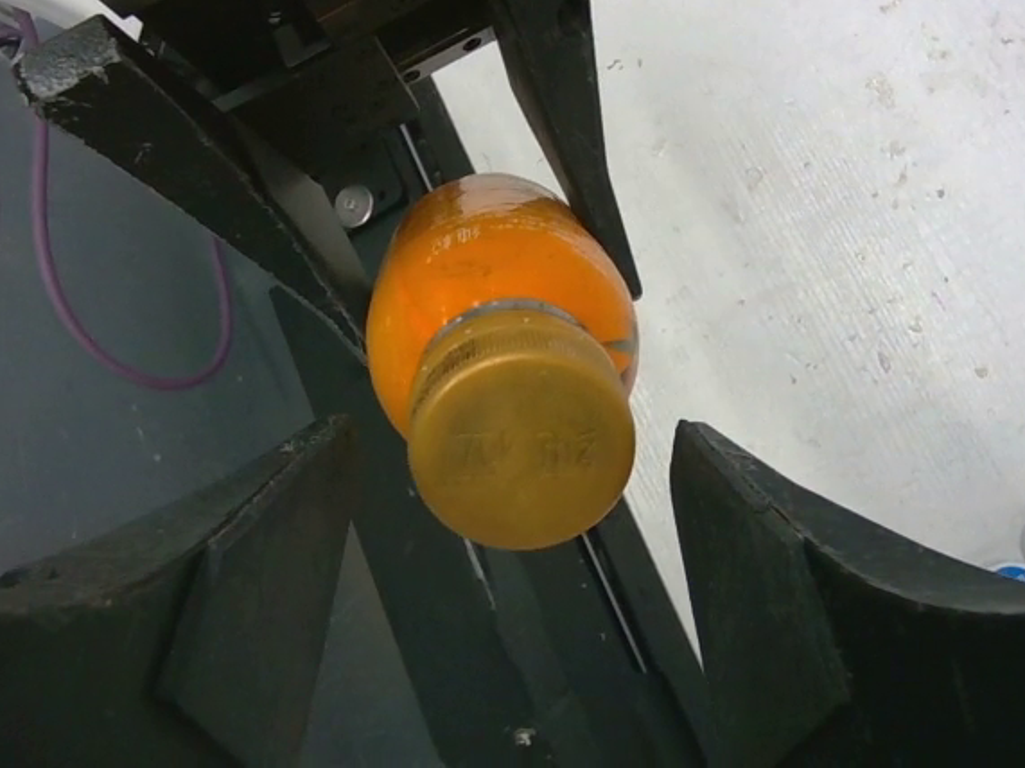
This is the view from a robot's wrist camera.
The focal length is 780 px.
Prompt: Hey, can you tell me if the gold cap at (523, 431) is narrower than 0.02 m?
A) No B) Yes
Response: A

Prompt: How do I get the gold cap at (523, 431) to the location of the orange juice bottle at (501, 318)? Answer in camera directions: left/right, up/down, forward/back.
Response: 0.004 m left, 0.019 m up, 0.010 m forward.

